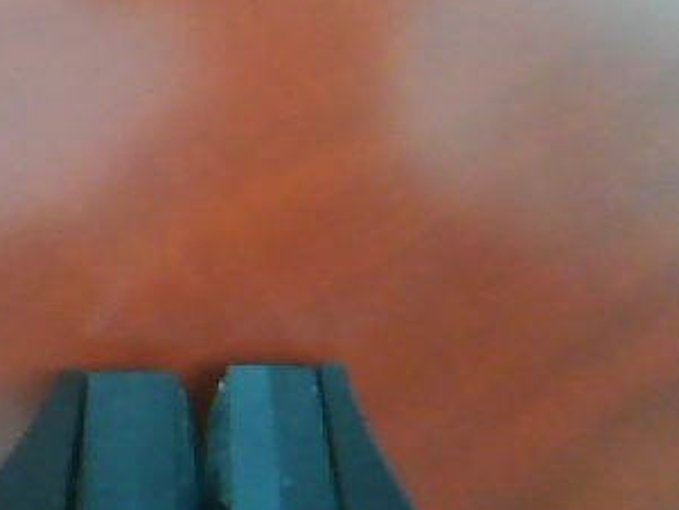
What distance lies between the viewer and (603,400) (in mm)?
130

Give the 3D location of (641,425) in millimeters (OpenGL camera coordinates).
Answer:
(33, -18, -131)

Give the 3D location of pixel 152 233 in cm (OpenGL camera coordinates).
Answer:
(-2.0, 0.2, -11.8)

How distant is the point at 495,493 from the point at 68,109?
64 mm

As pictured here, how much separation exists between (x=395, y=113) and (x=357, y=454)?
0.121ft

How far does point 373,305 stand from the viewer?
0.405 feet

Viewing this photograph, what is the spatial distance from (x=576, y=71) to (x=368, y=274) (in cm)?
3.0

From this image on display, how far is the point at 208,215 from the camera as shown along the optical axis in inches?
4.64

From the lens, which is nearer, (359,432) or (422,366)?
(359,432)

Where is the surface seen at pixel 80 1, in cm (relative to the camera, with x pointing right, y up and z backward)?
(-2.6, 2.6, -11.1)

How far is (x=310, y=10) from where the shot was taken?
11.4 cm

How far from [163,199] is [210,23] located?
1.9 centimetres

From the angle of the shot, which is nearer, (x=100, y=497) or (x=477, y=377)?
(x=100, y=497)

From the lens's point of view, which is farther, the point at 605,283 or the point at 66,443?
the point at 605,283

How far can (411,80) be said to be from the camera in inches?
4.61

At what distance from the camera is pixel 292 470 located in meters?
0.098

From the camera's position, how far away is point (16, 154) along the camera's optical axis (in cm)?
11.5

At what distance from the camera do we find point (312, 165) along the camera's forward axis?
118 mm

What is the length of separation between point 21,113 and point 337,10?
0.035 meters

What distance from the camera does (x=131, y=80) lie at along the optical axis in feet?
0.372
